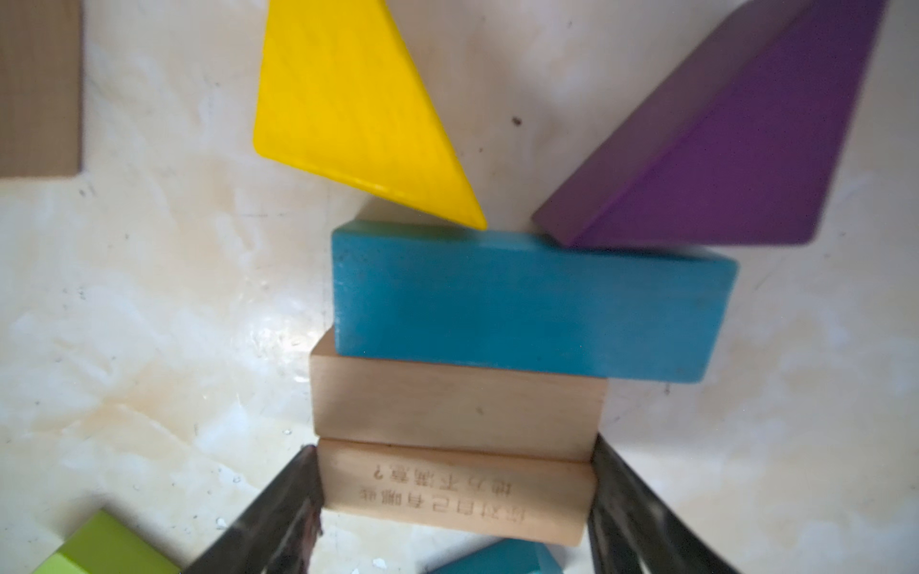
[INFO] width (the bare wood brick near (455, 502)): 22mm
[INFO] the bare wood brick near (455, 502) size along longest axis: 72mm
[INFO] closest between the teal brick near (532, 303) and the yellow wedge: the yellow wedge
